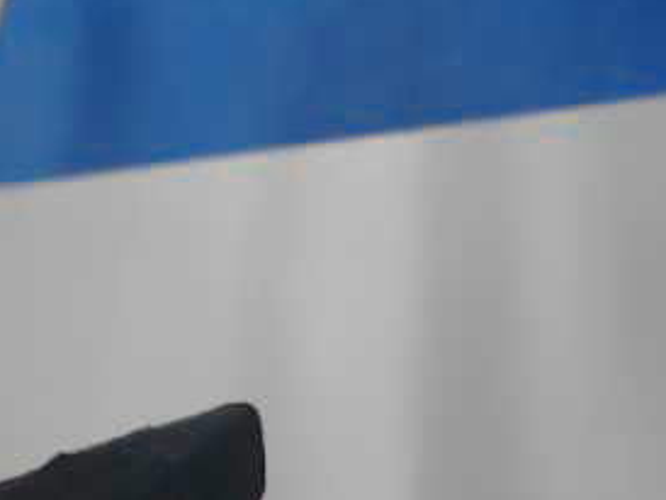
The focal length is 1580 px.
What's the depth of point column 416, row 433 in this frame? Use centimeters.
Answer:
About 44.8 centimeters from the camera.
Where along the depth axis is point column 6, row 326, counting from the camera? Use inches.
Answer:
Approximately 20.7 inches.
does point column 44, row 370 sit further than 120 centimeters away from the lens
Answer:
nope
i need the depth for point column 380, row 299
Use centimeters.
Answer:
Close to 49.3 centimeters.
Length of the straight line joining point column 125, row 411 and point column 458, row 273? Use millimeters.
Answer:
About 110 millimeters, straight-line.
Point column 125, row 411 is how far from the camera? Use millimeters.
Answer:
Roughly 483 millimeters from the viewpoint.
